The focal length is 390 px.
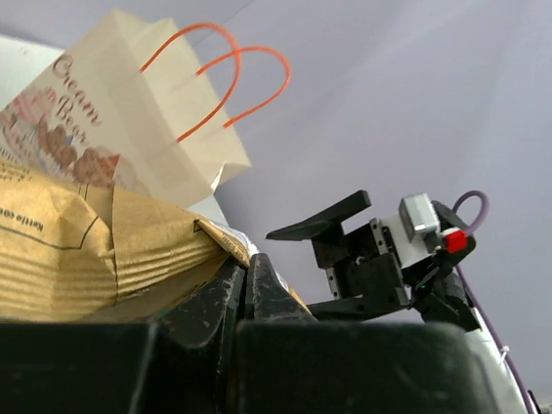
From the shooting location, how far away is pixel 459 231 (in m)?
0.390

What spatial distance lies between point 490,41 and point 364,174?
322 mm

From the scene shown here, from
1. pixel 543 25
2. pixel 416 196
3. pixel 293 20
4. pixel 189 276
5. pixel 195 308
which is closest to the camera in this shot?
pixel 195 308

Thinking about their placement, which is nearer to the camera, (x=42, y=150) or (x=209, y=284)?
(x=209, y=284)

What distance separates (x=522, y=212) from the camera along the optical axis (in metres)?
0.723

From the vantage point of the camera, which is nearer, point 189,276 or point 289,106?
point 189,276

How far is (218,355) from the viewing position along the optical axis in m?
0.074

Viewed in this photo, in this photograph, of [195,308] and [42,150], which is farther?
[42,150]

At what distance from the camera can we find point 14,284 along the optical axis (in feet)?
0.425

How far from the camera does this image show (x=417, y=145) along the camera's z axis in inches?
30.35

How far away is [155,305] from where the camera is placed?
0.439 feet

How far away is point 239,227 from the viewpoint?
3.113 ft

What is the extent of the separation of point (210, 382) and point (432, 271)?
1.485ft

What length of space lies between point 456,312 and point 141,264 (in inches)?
16.93

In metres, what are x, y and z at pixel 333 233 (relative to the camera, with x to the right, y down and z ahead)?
(0.069, 0.033, 0.467)

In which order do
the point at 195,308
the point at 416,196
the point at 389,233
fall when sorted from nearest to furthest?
the point at 195,308 → the point at 416,196 → the point at 389,233

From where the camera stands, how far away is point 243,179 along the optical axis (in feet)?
3.024

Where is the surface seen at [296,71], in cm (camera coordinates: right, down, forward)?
(4.4, -29.2, 83.7)

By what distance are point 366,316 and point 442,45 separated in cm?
56.4

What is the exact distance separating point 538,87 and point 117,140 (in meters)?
0.694

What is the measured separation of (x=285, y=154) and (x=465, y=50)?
0.399 m

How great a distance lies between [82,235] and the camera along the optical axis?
140 millimetres

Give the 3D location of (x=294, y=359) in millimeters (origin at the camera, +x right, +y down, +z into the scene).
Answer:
(2, 13, 32)
